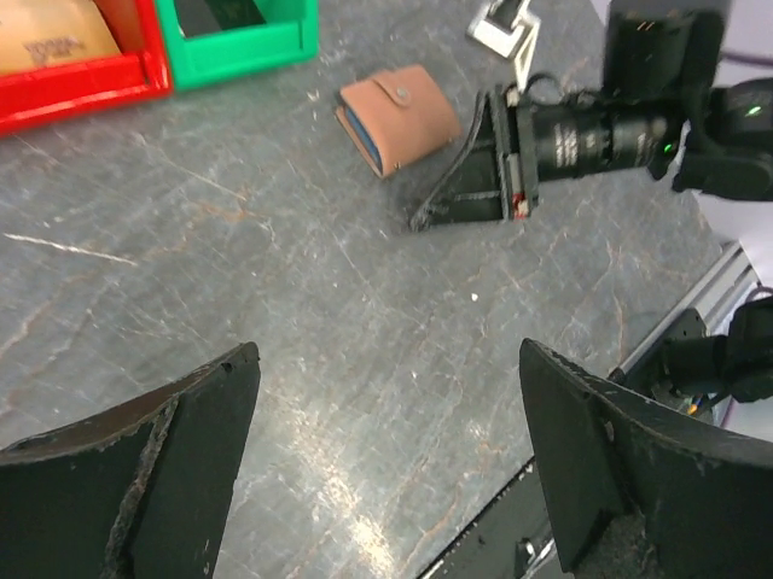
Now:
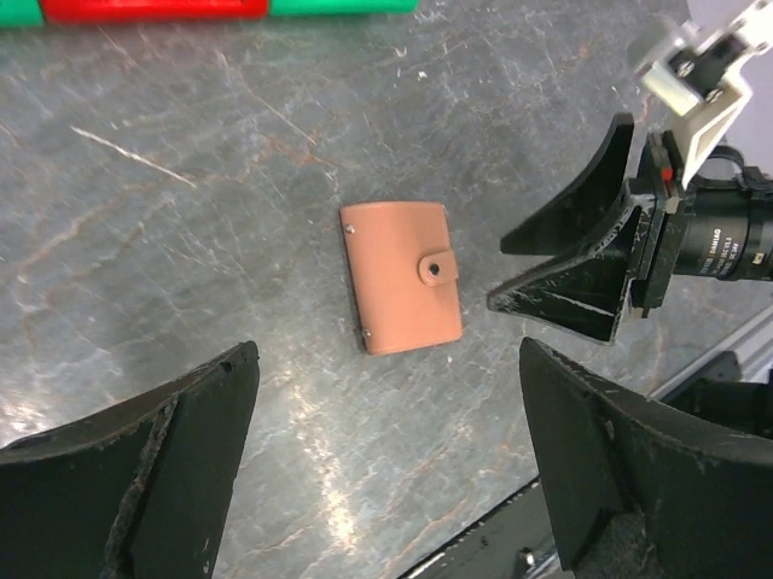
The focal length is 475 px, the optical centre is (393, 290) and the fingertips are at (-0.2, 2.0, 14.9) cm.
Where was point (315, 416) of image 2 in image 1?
[292, 456]
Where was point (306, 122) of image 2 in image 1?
[232, 181]
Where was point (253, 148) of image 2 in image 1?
[185, 217]
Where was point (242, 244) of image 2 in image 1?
[191, 308]
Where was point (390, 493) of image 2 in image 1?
[380, 514]
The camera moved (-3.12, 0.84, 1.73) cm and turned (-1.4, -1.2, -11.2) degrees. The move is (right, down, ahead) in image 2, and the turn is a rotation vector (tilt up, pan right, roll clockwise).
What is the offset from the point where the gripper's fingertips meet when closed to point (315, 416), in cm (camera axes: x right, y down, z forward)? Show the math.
In image 1: (292, 456)
Lens distortion: small
With the camera's turn undone = (292, 456) rotated by (1.4, 1.2, 11.2) degrees = (274, 421)
Shift in x = 274 − 315 = -41 px
Pixels from centre = 274 − 393 = -119 px
Depth = (focal length × move right − pixels from centre × move ahead) / shift = (475 × (-3.12) − (-119) × 1.73) / (-41) = (-1482 − (-205.87)) / (-41) = -1276.13 / (-41) = 31.1 cm
Right of the camera = (x − centre x) × depth / focal length = (315 − 393) × 31.1 / 475 = -5.1 cm
Down from the camera = (y − centre y) × depth / focal length = (416 − 290) × 31.1 / 475 = 8.2 cm
From the fingertips = (right, down, depth) − fingertips = (-5.1, 8.2, 31.1) − (-0.2, 2.0, 14.9) = (-4.9, 6.2, 16.2) cm
Would closing now pinch that exact spot? no
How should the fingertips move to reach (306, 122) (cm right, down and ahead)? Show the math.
In image 1: (232, 181)
Lens distortion: small
With the camera's turn undone = (232, 181) rotated by (1.4, 1.2, 11.2) degrees = (267, 141)
Shift in x = 267 − 306 = -39 px
Pixels from centre = 267 − 393 = -126 px
Depth = (focal length × move right − pixels from centre × move ahead) / shift = (475 × (-3.12) − (-126) × 1.73) / (-39) = (-1482 − (-217.98)) / (-39) = -1264.02 / (-39) = 32.4 cm
Right of the camera = (x − centre x) × depth / focal length = (306 − 393) × 32.4 / 475 = -5.9 cm
Down from the camera = (y − centre y) × depth / focal length = (122 − 290) × 32.4 / 475 = -11.5 cm
From the fingertips = (right, down, depth) − fingertips = (-5.9, -11.5, 32.4) − (-0.2, 2.0, 14.9) = (-5.7, -13.5, 17.5) cm
Would closing now pinch that exact spot? no
